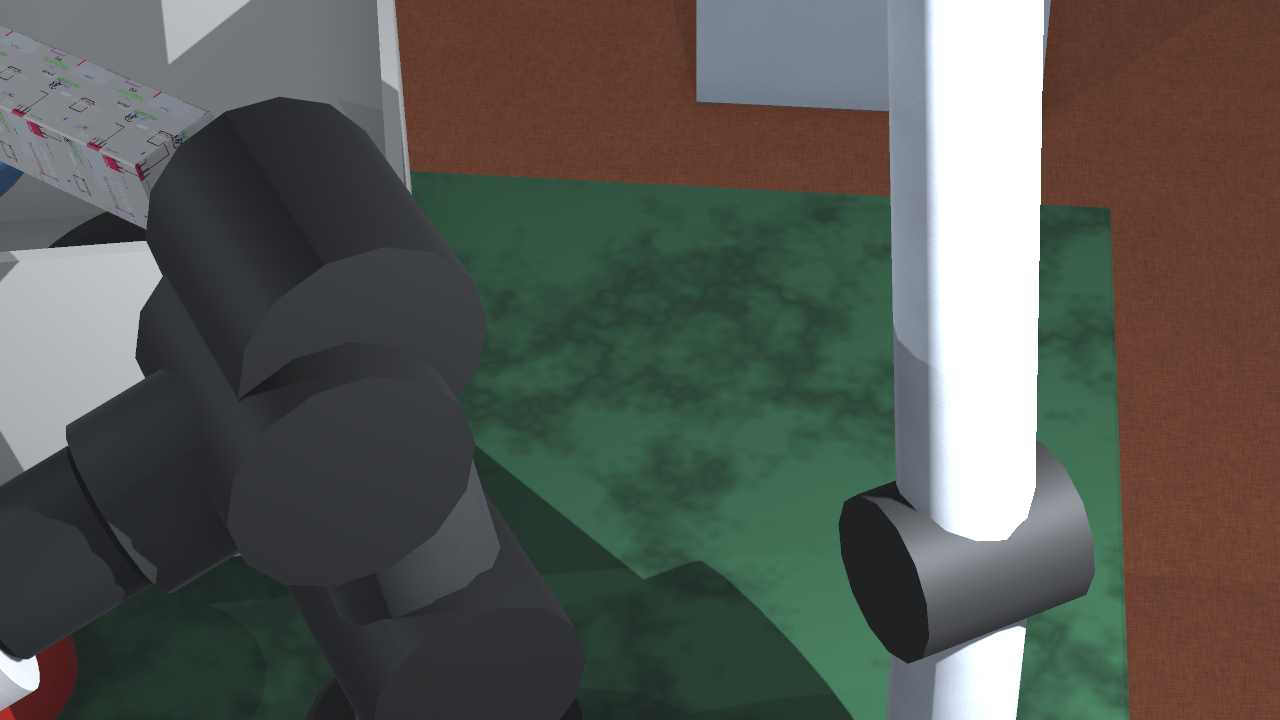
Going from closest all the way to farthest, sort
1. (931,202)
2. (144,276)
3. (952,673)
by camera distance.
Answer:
(931,202) → (952,673) → (144,276)

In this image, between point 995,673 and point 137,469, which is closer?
point 137,469

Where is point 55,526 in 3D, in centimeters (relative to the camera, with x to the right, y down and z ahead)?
(-18.7, 5.3, 86.0)

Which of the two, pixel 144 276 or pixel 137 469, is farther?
pixel 144 276

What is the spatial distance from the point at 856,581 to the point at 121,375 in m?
0.338

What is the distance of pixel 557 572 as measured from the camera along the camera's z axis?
116.1 cm

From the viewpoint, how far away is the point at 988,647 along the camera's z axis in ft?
3.038

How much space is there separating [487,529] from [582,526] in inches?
8.58

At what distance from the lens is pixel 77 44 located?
1.292m

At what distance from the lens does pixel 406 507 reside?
2.866 feet

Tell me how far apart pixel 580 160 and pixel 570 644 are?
5.972 feet

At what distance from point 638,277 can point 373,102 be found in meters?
0.158

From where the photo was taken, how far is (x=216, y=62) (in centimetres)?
130.7

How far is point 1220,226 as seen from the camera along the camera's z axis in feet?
8.762

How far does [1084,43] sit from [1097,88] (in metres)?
0.086

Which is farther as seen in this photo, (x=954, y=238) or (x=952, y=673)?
(x=952, y=673)

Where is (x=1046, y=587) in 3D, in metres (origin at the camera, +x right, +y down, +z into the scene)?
(0.137, 0.077, 0.908)

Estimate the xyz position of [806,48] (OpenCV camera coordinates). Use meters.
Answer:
(0.172, -0.322, 2.785)

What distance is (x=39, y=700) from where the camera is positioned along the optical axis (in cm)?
108.8

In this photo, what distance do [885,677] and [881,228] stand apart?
0.999 feet

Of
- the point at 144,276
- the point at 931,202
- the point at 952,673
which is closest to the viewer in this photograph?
the point at 931,202

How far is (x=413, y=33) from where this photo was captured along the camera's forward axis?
2959 mm

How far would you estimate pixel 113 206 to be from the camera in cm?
112.1
